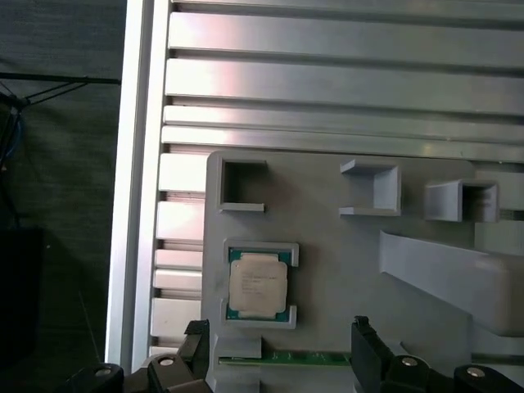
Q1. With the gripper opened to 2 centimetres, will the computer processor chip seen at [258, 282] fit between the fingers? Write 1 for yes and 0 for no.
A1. 0

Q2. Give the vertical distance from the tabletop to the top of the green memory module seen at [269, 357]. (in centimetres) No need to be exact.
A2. 2

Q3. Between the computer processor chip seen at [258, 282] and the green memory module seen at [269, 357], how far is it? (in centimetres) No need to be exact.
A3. 6

